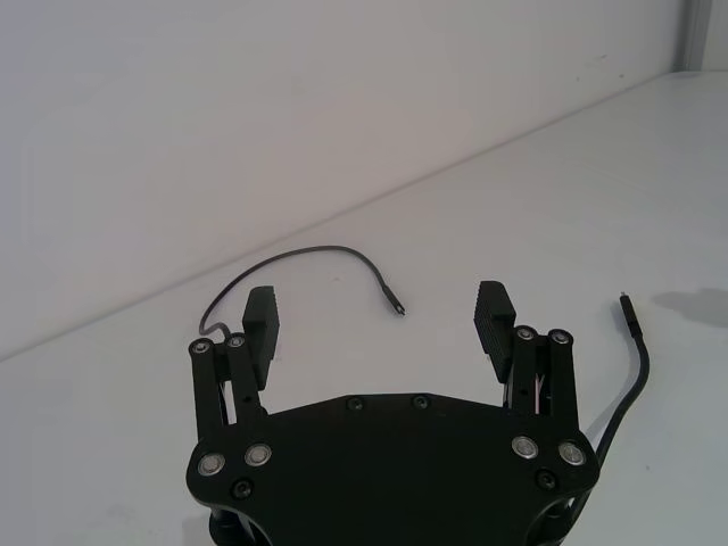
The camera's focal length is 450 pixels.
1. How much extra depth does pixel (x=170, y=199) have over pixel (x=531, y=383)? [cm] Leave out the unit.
35.0
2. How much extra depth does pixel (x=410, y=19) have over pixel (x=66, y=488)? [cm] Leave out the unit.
19.9
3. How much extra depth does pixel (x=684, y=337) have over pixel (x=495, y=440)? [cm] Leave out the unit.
19.0
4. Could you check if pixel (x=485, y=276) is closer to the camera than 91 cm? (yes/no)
Yes.
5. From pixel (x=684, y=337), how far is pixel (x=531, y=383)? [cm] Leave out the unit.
22.7
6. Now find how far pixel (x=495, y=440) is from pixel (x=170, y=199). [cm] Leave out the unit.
46.5
